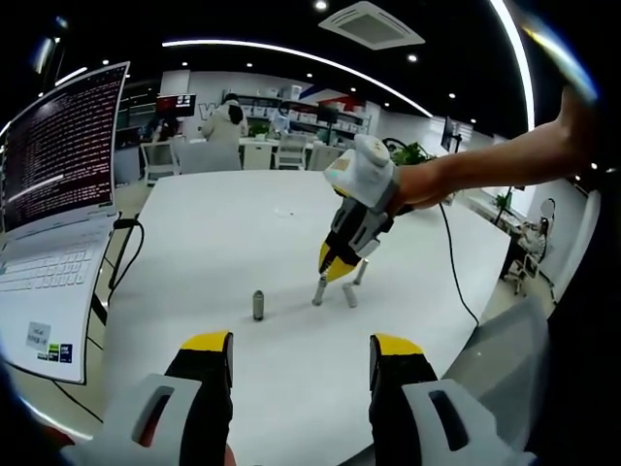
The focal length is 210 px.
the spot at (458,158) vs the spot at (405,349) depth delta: 112 mm
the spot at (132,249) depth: 361 mm
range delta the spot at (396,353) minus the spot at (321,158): -2964 mm
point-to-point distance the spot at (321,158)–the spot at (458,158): 3097 mm
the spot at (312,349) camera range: 266 mm
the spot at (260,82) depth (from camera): 4420 mm
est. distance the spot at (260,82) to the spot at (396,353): 6475 mm
